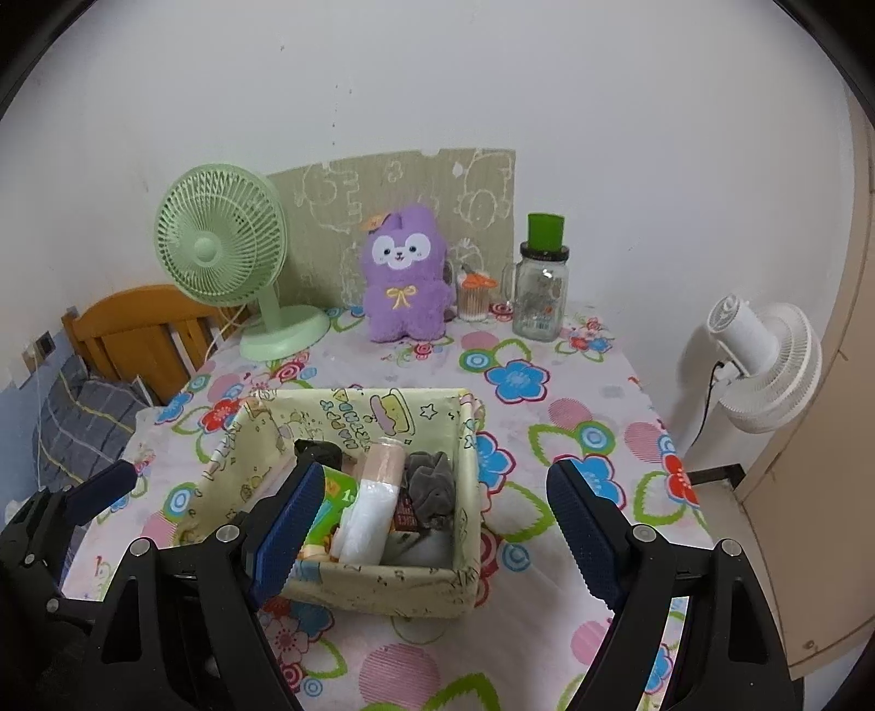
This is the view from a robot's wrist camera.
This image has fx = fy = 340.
**Hey, could you tell me where the pink-white roll sits relative to the gripper camera? Give me x, y, z in centimetres, with the axes defined as x right, y down, z forward.**
-3.9, 8.3, 20.7

**Give the position of the purple plush toy in the camera frame (x right, y down, z forward), in centimetres.**
-4.4, -14.0, 47.8

